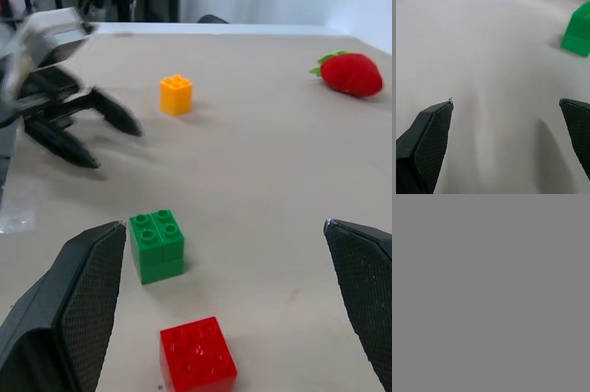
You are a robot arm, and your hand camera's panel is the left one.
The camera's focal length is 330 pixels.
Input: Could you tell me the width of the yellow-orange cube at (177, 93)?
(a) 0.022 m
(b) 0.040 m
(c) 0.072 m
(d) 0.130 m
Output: b
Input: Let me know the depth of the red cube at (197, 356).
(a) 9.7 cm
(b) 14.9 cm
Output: b
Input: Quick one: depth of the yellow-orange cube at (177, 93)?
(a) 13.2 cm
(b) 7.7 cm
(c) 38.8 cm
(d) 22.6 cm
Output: c
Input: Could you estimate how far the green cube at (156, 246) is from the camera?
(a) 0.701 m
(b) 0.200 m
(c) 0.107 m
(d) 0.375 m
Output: b
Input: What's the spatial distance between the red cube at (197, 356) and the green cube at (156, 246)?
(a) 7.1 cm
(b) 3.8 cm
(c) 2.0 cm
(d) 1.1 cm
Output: a
